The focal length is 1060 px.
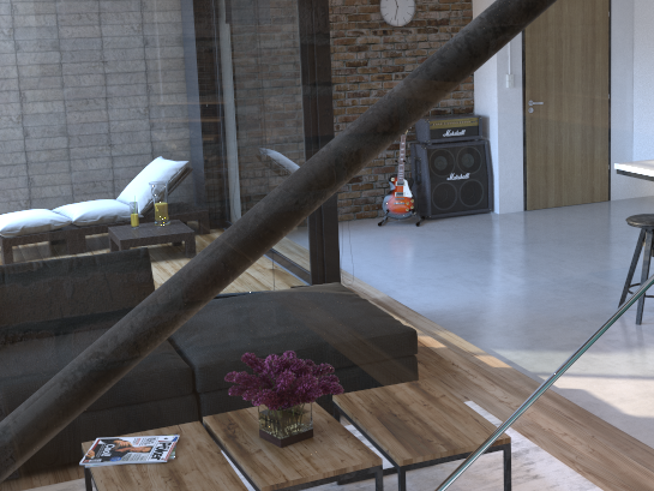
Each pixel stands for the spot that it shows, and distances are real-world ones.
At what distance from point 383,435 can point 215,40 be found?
20 centimetres

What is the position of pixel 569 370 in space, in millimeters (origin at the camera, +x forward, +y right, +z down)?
(5721, 1317, 679)

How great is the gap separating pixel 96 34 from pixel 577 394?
17.0ft

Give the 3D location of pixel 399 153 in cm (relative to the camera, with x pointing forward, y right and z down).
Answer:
(48, 3, -4)

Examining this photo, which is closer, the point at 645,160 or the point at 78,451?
the point at 78,451

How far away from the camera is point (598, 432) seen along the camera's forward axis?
4.62m

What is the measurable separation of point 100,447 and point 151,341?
0.16 ft

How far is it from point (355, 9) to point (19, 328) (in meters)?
0.19

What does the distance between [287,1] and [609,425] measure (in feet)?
14.8

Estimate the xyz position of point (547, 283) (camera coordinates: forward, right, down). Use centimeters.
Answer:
(53, 11, 2)

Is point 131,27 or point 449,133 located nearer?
point 131,27

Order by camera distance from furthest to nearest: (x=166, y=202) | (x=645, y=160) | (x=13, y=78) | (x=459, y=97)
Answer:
1. (x=645, y=160)
2. (x=459, y=97)
3. (x=166, y=202)
4. (x=13, y=78)

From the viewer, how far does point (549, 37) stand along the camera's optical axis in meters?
0.50

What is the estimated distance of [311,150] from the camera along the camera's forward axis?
47 centimetres

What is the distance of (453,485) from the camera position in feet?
13.0

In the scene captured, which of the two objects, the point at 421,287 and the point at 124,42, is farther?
the point at 421,287

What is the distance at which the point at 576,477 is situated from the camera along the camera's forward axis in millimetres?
3967

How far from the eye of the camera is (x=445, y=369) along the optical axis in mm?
514

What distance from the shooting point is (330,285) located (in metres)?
0.48

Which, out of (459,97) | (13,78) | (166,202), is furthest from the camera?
(459,97)

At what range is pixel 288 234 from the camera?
47 centimetres

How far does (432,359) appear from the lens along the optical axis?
51cm

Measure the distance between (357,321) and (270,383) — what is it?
0.05m
